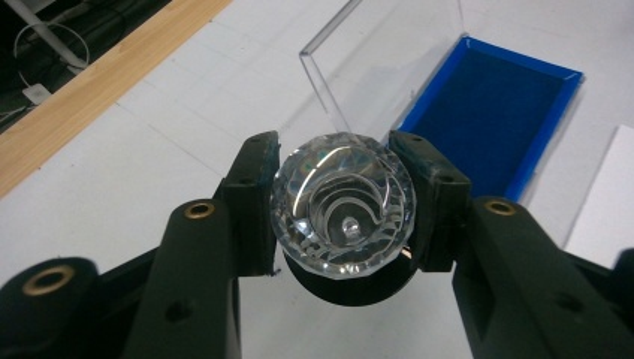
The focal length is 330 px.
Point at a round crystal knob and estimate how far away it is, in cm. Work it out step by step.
Pixel: (341, 198)
Endpoints: (271, 206), (414, 206)
Size in the image = 414 - 271 = 143 px
Physical size ~ 3.9 cm
Depth = focal length * physical size / size in the image = 330 * 3.9 / 143 = 9.0 cm
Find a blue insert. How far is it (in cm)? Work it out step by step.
Pixel: (488, 111)
Endpoints: (430, 83), (546, 144)
Size in the image = sqrt((546 - 430)**2 + (144 - 83)**2) = 131 px
Physical size ~ 8.1 cm
Depth = focal length * physical size / size in the image = 330 * 8.1 / 131 = 20.4 cm
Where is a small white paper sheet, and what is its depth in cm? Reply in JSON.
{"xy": [601, 234], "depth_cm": 18.2}
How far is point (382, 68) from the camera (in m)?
0.261
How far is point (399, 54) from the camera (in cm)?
26.5
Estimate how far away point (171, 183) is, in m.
0.236
